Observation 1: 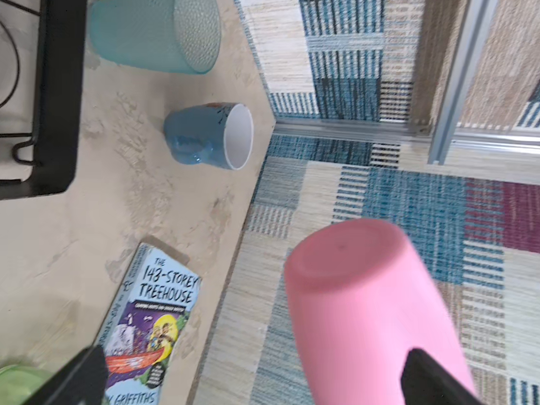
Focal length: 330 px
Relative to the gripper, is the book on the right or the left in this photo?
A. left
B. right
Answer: A
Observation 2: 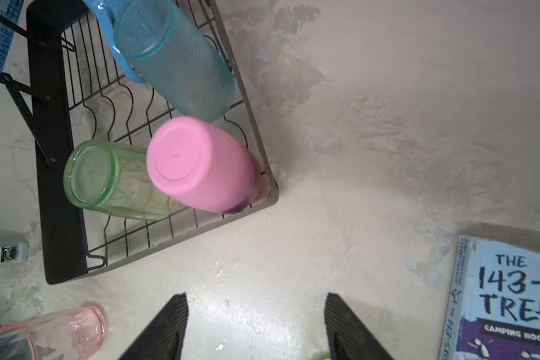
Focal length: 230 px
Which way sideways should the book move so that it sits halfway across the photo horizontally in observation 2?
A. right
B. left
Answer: B
